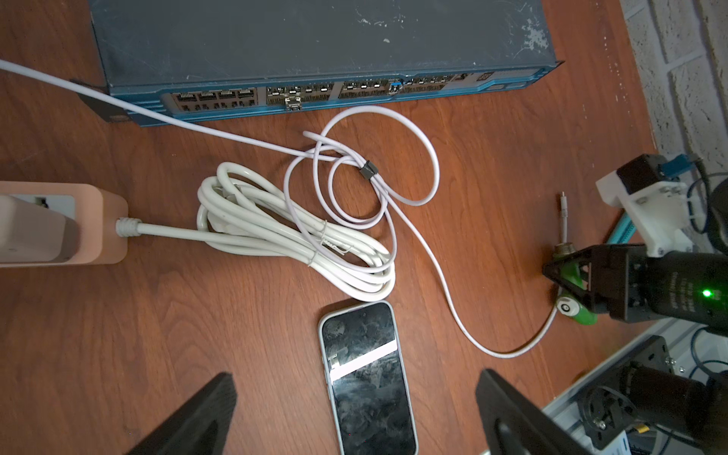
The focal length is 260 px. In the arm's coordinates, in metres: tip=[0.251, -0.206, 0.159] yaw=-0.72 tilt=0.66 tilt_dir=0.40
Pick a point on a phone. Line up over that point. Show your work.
Phone: pixel (357, 330)
Going straight down, the gripper lands at: (307, 312)
Gap right in the image ~ 0.046 m
Gap up in the image ~ -0.016 m
Image right, in the arm's axes = (cos(yaw), sin(yaw)) = (cos(-0.72), sin(-0.72)) = (0.752, -0.659)
Image up, in the arm's axes = (-sin(yaw), cos(yaw)) = (0.659, 0.752)
Move = gap right * image right + gap up * image up = 0.046 * (0.752, -0.659) + (-0.016) * (0.659, 0.752) = (0.024, -0.042) m
Target = tip + move = (0.251, -0.206) + (0.024, -0.042) = (0.275, -0.248) m
Length of the move = sqrt(0.024**2 + (-0.042)**2) = 0.048 m
Already lined up (within 0.02 m)? 0.048 >= 0.02, so no
